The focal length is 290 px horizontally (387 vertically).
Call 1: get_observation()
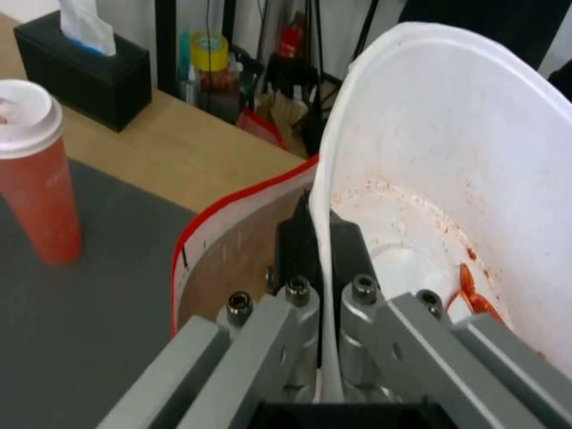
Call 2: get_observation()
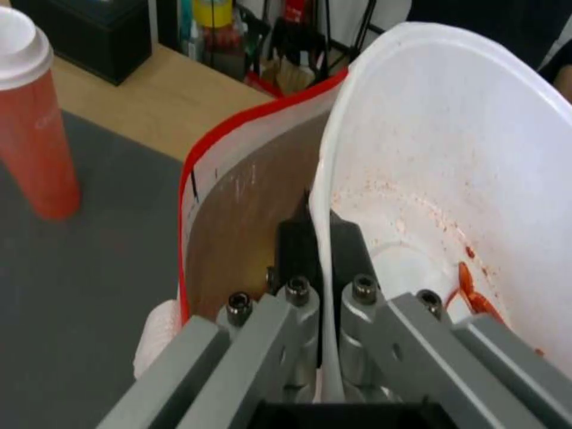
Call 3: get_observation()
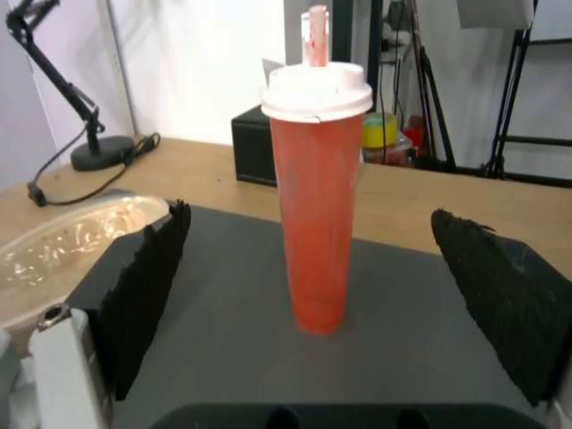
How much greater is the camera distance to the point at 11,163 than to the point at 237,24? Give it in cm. 28.7 centimeters
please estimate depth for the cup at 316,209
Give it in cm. 23.0 centimeters
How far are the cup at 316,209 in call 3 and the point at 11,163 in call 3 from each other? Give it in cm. 118.4 centimeters
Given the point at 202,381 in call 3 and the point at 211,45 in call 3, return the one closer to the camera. The point at 202,381 in call 3
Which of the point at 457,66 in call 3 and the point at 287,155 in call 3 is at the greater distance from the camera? The point at 457,66 in call 3
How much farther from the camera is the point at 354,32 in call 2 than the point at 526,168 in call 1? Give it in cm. 248.6 centimeters
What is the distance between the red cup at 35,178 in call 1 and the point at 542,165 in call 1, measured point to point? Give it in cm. 47.8 centimeters
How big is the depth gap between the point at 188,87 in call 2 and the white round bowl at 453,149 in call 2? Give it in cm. 41.8 centimeters
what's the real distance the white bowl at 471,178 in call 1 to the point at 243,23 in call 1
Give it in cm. 167.2 centimeters
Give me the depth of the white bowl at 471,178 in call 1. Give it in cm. 20.7 centimeters
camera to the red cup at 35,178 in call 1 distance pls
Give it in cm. 33.3 centimeters
